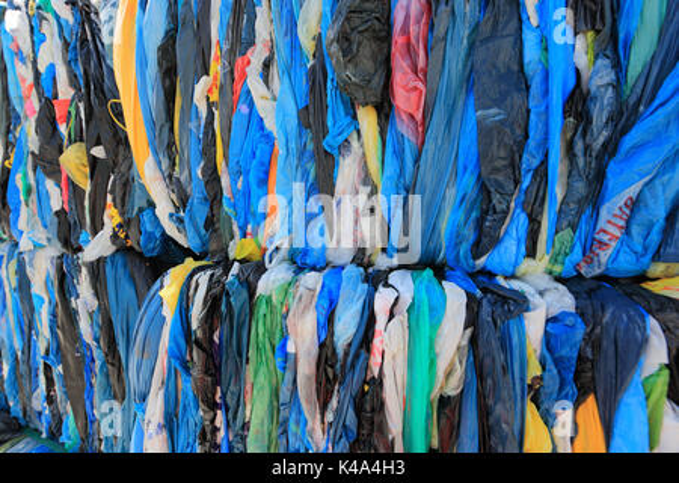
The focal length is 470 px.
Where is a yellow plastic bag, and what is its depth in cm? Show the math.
Position in the image: (76, 163)
Edge pixels: (73, 144), (83, 189)
Size in the image = √((83 - 73)² + (189 - 144)²) = 46 px
True size ≈ 13.0 cm
Depth = focal length × true size / size in the image = 470 × 13.0 / 46 = 132.8 cm
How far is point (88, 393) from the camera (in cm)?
137.8
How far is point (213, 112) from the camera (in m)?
1.12
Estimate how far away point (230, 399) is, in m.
1.08
